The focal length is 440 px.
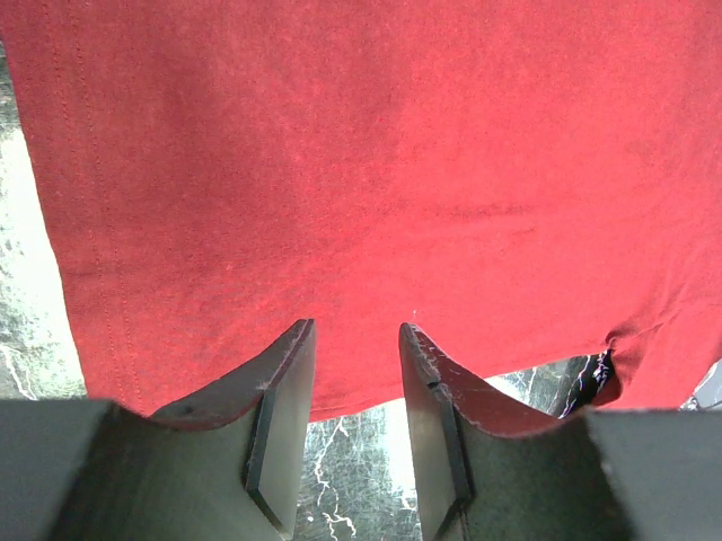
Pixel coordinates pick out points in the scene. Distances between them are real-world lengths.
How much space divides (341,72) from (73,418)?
0.181m

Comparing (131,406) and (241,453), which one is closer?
(241,453)

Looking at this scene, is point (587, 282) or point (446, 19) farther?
point (587, 282)

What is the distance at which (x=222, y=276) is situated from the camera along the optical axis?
20.0cm

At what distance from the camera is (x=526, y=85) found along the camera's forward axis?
0.741 feet

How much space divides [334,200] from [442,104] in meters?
0.070

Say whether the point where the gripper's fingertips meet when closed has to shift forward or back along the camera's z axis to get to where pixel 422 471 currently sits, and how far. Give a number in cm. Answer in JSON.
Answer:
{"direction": "back", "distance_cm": 4.7}

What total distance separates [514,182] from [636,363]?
0.723ft

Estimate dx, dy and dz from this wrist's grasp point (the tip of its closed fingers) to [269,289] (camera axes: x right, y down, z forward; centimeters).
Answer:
(-4.3, -1.2, 6.4)

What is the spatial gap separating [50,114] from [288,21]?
92mm

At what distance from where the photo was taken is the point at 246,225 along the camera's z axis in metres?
0.196

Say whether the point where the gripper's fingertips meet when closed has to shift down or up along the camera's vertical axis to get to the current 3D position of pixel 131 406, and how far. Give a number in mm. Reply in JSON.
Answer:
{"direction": "down", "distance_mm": 43}

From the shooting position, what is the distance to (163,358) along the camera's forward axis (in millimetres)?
204

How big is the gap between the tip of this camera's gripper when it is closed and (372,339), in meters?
0.105

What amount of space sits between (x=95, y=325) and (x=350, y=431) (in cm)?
15.9

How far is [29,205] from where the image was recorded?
16.1cm

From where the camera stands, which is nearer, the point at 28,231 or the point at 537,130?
the point at 28,231

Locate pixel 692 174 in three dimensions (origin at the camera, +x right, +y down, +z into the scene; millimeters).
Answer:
(238, -73, 315)

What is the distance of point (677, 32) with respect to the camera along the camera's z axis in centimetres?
25.4

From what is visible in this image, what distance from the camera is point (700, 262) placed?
14.44 inches

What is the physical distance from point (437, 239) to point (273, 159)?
0.329 feet

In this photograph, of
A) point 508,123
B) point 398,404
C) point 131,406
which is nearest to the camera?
point 131,406

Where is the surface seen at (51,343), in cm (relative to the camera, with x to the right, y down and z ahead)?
(-13.0, 2.9, 18.2)

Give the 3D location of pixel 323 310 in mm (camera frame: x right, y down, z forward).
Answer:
(-21, 19, 231)

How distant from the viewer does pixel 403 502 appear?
330 millimetres

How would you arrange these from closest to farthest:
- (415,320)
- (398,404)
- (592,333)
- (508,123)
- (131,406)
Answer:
(131,406) < (508,123) < (415,320) < (398,404) < (592,333)

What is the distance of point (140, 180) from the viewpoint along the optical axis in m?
0.171
